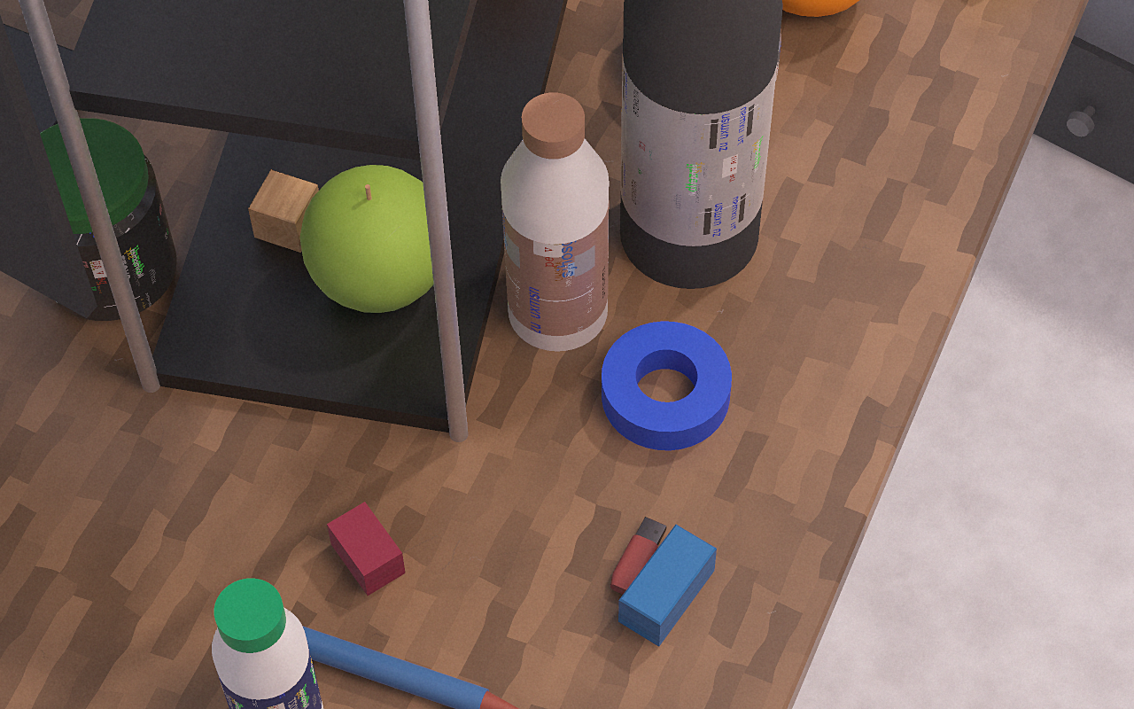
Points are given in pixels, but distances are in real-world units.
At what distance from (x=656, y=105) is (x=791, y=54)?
0.231m

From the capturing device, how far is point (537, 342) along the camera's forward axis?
1199 mm

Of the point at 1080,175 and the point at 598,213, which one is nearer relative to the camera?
the point at 598,213

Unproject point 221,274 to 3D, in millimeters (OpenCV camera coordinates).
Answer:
(-184, -43, 1215)

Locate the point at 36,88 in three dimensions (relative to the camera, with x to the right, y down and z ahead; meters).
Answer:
(-0.301, -0.151, 1.291)

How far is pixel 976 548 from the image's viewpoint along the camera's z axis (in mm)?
2112

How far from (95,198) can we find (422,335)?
21.2cm

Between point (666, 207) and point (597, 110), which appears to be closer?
point (666, 207)

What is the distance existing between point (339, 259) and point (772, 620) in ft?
0.926

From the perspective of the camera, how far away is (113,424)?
1181mm

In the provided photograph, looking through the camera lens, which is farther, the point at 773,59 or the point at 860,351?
the point at 860,351

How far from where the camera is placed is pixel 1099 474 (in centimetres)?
215.3

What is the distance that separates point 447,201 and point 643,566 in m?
0.243

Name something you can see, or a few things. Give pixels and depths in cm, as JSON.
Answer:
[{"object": "USB stick", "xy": [637, 554], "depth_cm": 112.7}]

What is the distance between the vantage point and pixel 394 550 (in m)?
1.115

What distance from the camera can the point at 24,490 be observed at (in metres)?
1.160

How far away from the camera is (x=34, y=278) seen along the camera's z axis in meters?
1.062

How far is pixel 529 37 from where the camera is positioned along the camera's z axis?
4.267 ft
